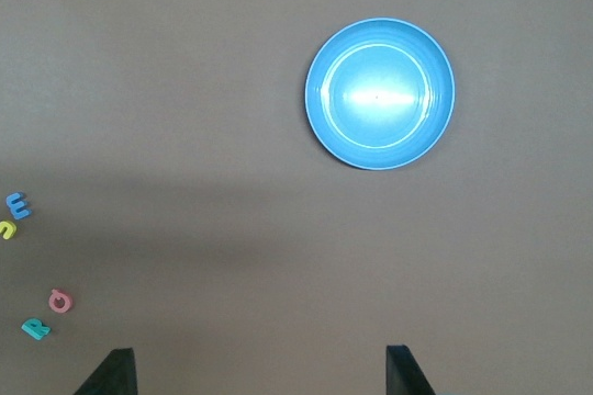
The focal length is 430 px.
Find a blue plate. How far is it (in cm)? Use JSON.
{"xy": [379, 89], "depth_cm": 57.3}
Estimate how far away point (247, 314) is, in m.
0.64
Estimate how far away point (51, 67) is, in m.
0.59
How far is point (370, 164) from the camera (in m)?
0.57
